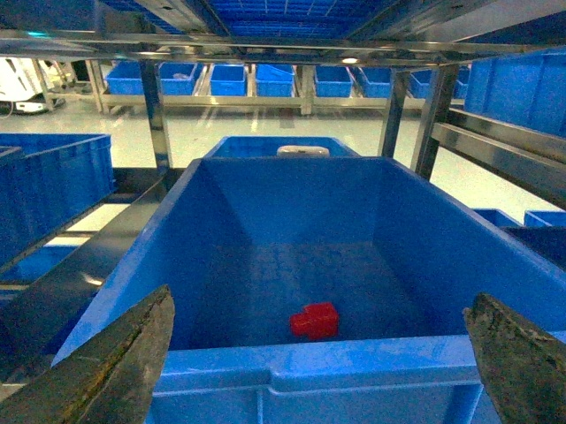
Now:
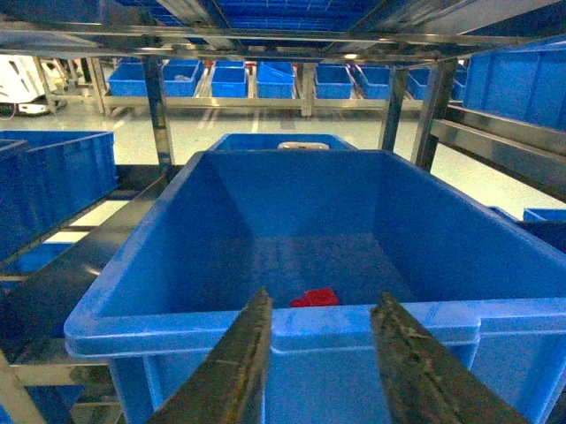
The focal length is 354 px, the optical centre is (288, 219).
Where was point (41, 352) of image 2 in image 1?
[33, 371]
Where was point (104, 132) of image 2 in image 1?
[101, 135]
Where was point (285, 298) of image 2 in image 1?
[283, 312]
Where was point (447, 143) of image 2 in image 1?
[448, 147]
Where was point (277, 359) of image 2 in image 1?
[274, 400]
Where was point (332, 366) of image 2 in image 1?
[333, 402]
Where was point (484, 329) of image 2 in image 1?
hidden
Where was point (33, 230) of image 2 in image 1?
[28, 237]
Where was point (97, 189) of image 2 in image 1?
[94, 193]
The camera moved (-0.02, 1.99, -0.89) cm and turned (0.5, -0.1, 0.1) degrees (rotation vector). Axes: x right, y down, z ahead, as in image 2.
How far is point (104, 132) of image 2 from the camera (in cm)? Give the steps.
Match in image 1: (101, 135)
Lens distortion: small
Corrected for the turn = (101, 135) rotated by (-0.5, 0.1, -0.1) degrees = (102, 139)
Shift in y = 139 - 132 = 7 px, too small to triangulate
Depth by eye ≈ 98.4 cm
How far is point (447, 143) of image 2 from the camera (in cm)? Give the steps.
Match in image 1: (448, 147)
Lens distortion: small
Corrected for the turn = (448, 147) rotated by (-0.5, 0.1, -0.1) degrees = (448, 150)
Shift in y = 150 - 143 = 7 px, too small to triangulate
Depth by eye ≈ 96.8 cm
